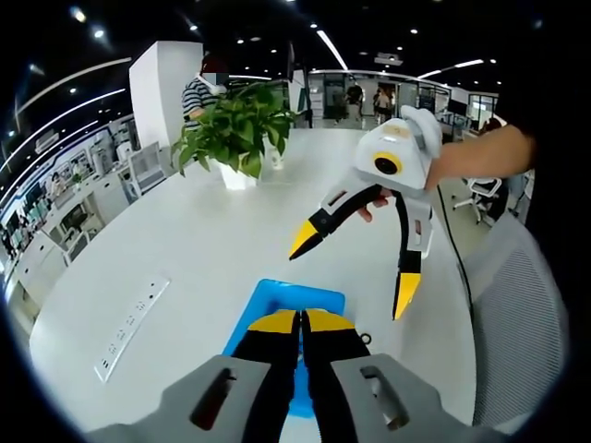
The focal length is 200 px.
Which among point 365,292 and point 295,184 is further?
point 295,184

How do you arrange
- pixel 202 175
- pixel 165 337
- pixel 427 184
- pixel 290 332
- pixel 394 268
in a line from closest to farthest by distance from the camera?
pixel 290 332
pixel 427 184
pixel 165 337
pixel 394 268
pixel 202 175

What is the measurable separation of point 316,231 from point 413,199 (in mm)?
114

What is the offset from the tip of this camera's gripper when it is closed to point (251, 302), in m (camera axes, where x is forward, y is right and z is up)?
(0.122, -0.066, -0.048)

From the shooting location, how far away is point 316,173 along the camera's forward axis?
71.0 cm

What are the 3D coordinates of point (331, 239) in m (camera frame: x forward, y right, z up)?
(0.406, 0.068, -0.037)

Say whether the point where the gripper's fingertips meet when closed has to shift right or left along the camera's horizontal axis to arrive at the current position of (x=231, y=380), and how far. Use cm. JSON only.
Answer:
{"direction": "left", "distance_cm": 2.5}

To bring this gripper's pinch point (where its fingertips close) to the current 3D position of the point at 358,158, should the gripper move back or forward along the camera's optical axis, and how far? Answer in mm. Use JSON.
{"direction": "forward", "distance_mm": 65}

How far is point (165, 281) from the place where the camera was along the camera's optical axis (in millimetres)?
324

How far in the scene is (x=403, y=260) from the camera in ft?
0.557

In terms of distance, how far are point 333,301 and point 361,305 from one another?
6.3 cm

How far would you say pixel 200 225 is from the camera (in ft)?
1.575

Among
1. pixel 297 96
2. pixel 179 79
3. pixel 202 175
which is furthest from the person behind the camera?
pixel 179 79

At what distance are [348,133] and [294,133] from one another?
16.83 inches

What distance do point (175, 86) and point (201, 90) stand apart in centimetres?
186.9

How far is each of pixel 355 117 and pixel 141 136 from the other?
18.402 ft

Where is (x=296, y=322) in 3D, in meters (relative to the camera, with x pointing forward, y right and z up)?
(0.097, -0.001, -0.055)

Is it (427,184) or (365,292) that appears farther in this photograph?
(365,292)

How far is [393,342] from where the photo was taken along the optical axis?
213mm

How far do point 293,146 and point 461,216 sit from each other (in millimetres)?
1925

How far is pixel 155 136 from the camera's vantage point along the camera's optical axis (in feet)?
7.326

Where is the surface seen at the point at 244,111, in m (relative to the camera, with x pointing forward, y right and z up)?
(0.476, -0.155, 0.315)

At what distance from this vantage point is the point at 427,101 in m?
3.862

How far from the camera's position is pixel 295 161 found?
32.66 inches

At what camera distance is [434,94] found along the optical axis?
3.645 meters

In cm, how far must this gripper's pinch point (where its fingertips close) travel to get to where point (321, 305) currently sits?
15.5

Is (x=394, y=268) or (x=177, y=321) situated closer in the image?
(x=177, y=321)
